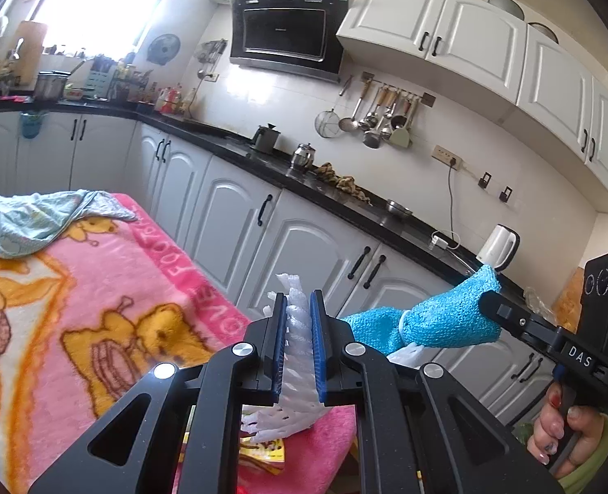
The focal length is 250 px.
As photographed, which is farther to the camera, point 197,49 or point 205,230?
point 197,49

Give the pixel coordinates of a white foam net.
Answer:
(297, 342)

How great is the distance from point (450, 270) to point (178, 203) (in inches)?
48.24

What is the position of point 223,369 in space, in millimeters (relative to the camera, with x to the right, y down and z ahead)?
(-25, 38, 69)

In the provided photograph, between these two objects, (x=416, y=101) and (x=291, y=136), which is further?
(x=291, y=136)

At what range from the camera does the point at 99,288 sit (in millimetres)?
297

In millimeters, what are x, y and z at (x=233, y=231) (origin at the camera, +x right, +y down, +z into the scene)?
(-297, -64, 1028)

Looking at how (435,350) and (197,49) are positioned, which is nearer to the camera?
(435,350)

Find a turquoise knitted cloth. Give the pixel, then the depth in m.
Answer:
(438, 321), 0.162 m

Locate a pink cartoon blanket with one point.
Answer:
[70,309]

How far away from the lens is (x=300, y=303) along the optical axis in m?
0.116

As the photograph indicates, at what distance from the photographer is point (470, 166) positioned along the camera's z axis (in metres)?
1.052

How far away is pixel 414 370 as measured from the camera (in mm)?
71

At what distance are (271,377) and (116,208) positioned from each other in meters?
0.653

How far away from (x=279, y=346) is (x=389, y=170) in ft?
4.354

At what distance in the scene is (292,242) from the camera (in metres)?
0.916

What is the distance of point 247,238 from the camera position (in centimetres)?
100.1

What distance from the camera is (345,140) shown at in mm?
1312

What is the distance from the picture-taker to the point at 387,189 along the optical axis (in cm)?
126.8

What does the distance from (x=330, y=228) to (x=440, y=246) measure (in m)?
0.503
